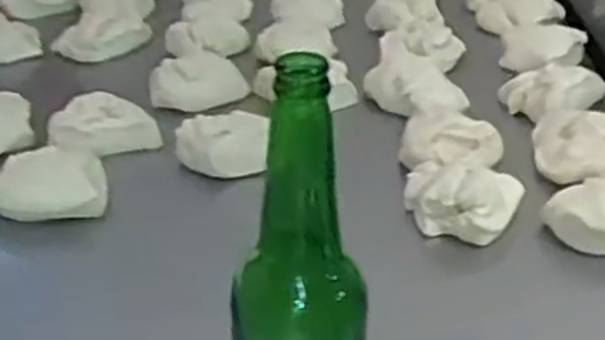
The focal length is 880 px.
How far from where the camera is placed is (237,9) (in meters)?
1.13

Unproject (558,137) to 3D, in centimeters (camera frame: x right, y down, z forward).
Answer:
(24.7, -3.2, 85.3)

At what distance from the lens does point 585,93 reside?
968mm

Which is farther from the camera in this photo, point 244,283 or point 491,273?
point 491,273

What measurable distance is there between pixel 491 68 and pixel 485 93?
0.227 ft

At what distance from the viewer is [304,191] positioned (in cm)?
44.6

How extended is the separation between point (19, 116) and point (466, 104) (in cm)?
46.2

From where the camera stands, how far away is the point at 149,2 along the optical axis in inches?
45.80

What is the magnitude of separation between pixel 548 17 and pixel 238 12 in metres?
0.39

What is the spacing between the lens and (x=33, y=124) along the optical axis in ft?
2.89

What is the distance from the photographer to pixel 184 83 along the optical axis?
37.15 inches

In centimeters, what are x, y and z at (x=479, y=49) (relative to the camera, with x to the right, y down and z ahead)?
(21.9, -14.9, 109.0)

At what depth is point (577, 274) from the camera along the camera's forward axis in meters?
0.75

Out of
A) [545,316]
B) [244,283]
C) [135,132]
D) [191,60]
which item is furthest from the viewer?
[191,60]

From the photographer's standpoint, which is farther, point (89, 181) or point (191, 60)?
point (191, 60)

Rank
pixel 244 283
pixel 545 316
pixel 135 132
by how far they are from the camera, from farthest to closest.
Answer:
pixel 135 132 → pixel 545 316 → pixel 244 283

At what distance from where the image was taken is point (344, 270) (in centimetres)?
47.6

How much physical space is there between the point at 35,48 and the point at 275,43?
0.28 m

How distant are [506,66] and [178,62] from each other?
38.5cm

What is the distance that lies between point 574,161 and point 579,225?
0.380 feet

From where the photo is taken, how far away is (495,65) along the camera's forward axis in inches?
41.70

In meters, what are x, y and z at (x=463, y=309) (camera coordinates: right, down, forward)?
(0.138, 0.119, 0.756)
